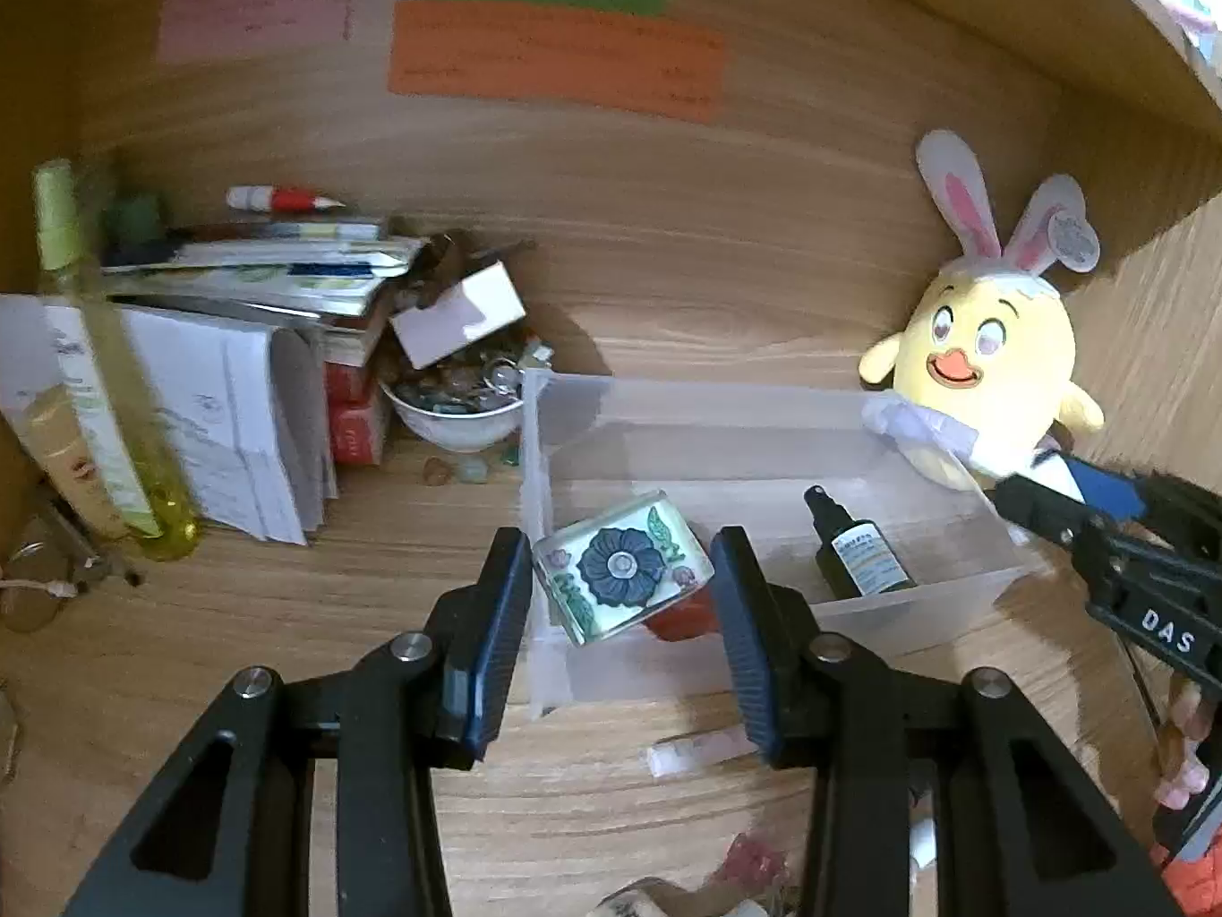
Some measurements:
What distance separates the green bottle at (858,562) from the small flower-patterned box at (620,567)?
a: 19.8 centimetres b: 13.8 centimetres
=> a
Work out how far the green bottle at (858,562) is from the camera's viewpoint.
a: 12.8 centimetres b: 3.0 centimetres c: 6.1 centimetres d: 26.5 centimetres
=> d
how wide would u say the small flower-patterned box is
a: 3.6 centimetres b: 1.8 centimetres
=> a
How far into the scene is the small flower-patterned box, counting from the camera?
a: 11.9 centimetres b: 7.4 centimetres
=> a
